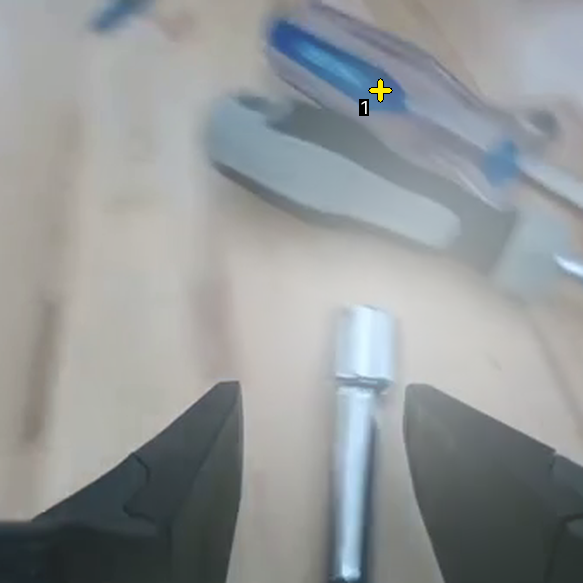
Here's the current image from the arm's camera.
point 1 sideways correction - right by 0.8 inches
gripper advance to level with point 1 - 3.1 inches
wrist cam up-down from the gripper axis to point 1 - up by 2.4 inches
